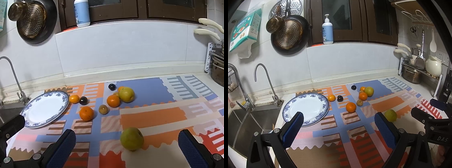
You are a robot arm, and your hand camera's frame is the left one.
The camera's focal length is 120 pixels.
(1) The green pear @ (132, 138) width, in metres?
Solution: Roughly 0.047 metres.
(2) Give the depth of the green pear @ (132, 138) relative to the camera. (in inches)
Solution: About 9.1 inches from the camera.
